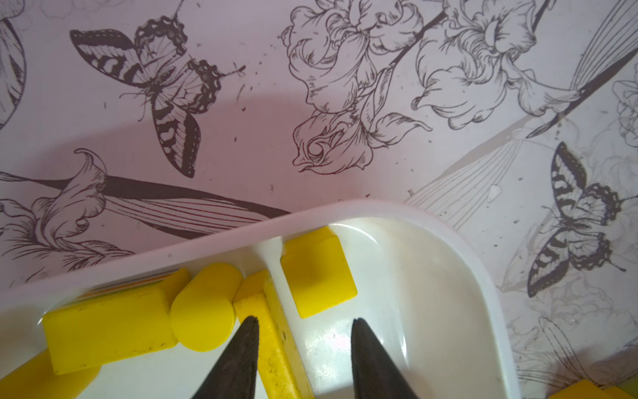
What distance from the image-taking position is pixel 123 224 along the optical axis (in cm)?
13.7

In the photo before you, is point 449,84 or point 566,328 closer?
point 449,84

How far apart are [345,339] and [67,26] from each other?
230mm

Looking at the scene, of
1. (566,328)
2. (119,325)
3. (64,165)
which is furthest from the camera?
(566,328)

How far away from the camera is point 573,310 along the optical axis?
17.1 centimetres

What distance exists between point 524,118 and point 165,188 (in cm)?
21.9

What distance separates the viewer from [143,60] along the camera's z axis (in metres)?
0.13

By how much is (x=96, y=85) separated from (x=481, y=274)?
0.669 ft

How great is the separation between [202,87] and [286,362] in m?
0.14

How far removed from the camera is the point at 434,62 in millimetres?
149

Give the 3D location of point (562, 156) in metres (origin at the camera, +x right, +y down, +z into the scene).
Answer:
(0.152, -0.026, 0.162)

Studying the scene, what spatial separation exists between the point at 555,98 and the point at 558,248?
3.48 inches

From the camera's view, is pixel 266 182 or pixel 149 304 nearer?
pixel 149 304

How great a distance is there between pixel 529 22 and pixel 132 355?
27.5 centimetres

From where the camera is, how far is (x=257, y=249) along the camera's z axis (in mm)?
142

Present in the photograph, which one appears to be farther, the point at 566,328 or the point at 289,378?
the point at 566,328

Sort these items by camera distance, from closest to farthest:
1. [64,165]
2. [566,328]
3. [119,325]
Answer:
[119,325]
[64,165]
[566,328]

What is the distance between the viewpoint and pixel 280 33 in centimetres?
13.8

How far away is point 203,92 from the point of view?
0.14 m

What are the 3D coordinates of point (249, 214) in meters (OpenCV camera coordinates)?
(-0.041, 0.008, 0.144)

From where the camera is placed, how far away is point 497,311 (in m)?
0.09

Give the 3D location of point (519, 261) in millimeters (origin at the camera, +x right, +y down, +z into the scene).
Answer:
(127, 36, 165)

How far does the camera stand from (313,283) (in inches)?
4.69
